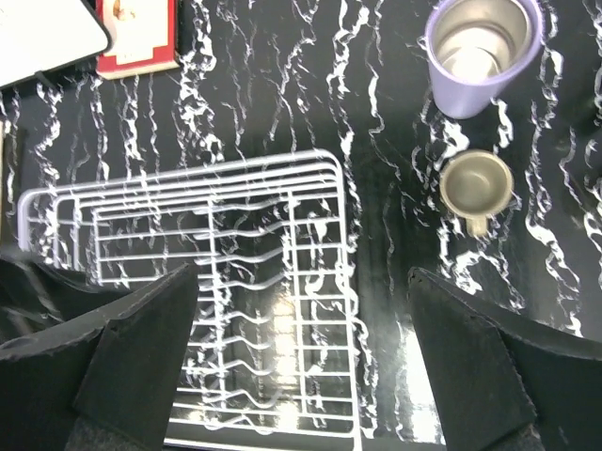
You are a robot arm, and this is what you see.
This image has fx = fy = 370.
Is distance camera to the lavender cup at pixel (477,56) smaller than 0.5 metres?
yep
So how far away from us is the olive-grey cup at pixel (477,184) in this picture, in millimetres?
405
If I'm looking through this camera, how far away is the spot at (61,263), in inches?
22.6
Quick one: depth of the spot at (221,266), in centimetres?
49.7
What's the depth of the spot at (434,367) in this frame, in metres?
0.120
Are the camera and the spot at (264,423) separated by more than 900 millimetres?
nope
